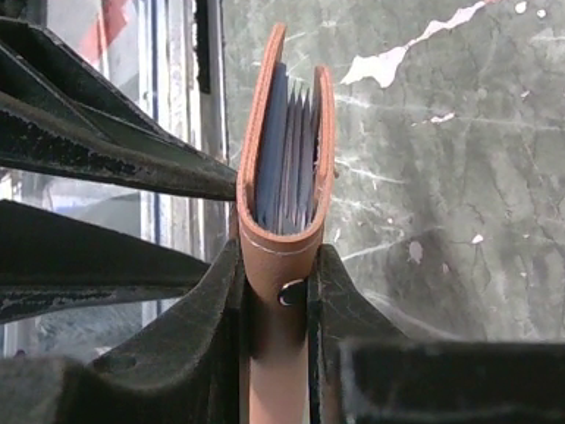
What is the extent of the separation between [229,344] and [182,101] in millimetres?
332

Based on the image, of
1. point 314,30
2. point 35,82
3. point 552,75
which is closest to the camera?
point 35,82

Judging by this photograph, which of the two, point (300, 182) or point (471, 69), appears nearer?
point (300, 182)

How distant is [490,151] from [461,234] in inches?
1.23

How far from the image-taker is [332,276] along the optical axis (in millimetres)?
116

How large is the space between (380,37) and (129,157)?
14.8cm

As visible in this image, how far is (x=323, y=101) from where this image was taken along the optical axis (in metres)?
0.137

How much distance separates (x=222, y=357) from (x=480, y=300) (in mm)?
143

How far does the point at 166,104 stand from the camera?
41.7 cm

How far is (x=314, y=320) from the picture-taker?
0.097m

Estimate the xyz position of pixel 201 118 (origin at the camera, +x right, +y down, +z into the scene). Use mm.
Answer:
(-52, -61, 378)

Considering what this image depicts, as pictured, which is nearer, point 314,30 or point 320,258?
point 320,258

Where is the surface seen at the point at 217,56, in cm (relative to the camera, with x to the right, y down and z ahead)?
(-4.1, -9.9, 36.5)

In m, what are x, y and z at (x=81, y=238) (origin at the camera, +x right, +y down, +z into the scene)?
(-0.056, 0.007, 0.165)

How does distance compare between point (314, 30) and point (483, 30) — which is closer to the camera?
point (483, 30)

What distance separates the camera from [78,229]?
0.554 feet

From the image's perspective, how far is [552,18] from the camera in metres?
0.181

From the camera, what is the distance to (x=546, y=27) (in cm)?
18.3

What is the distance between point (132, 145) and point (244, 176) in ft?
0.146

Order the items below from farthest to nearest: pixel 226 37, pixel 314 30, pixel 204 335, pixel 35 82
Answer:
pixel 226 37 → pixel 314 30 → pixel 35 82 → pixel 204 335

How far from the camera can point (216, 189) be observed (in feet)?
0.494

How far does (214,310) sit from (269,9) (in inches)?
9.99

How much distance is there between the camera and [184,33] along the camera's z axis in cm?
40.2
